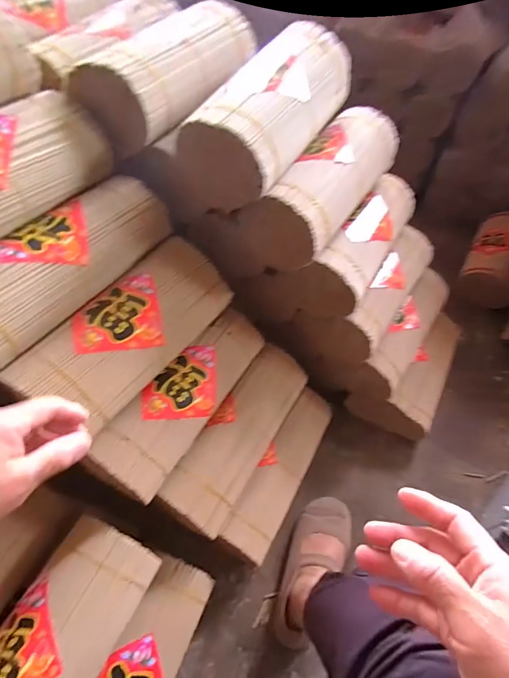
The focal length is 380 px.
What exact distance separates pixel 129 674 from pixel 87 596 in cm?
14.2

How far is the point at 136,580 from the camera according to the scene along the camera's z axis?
1.621 feet

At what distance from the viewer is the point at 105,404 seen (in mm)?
482

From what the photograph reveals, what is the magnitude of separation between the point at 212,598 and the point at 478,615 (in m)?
0.57

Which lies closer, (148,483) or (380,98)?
(148,483)

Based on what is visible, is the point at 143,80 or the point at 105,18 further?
the point at 105,18

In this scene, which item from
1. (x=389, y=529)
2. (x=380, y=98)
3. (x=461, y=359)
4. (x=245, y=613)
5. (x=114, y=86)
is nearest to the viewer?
(x=389, y=529)

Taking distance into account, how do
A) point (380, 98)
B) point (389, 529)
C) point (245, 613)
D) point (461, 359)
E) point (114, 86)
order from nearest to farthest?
point (389, 529) < point (114, 86) < point (245, 613) < point (461, 359) < point (380, 98)

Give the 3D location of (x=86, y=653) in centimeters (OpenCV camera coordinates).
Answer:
(-19.8, 37.2, 45.0)

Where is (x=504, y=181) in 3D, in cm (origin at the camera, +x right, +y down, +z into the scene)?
(75.1, -47.3, 114.6)

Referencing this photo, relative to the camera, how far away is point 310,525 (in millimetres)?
669

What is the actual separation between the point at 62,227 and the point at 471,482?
2.806 ft

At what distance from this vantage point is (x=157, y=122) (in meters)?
0.55

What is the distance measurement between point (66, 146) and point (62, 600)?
566mm

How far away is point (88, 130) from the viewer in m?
0.52

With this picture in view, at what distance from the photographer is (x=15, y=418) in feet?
0.92

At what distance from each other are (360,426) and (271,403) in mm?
292

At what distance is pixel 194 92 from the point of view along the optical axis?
58.7 cm

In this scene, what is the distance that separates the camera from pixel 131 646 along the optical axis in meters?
0.52

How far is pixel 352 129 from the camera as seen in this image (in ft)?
2.12

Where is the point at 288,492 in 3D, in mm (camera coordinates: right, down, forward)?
(62, 275, 684)

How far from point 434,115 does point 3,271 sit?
1.23m

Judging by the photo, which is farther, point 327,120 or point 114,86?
point 327,120
